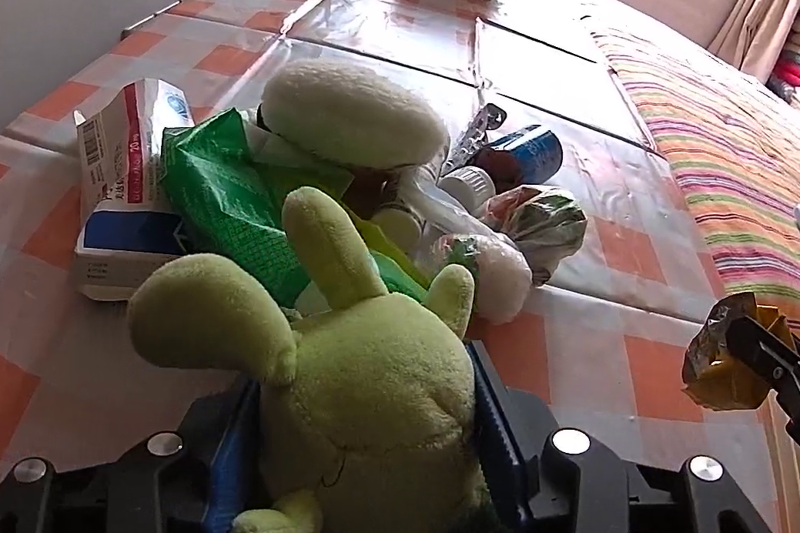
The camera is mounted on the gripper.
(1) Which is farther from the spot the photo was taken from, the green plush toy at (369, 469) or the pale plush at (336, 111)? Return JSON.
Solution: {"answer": "pale plush"}
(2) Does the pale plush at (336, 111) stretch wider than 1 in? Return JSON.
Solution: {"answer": true}
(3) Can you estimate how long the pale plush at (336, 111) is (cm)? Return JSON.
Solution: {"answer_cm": 9.2}
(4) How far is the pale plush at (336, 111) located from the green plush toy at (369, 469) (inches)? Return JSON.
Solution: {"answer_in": 6.8}
